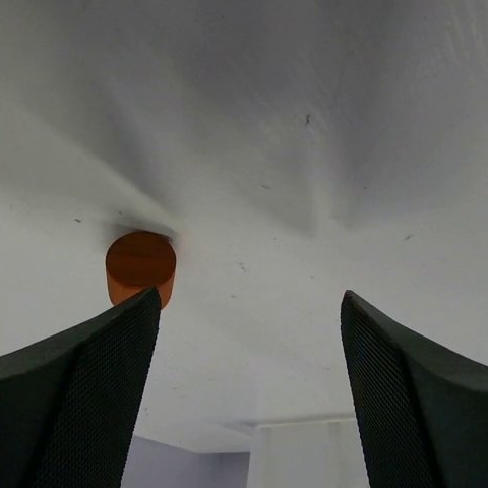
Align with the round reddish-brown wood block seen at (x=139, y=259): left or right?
left

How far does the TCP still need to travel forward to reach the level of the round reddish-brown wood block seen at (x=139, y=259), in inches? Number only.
0.9

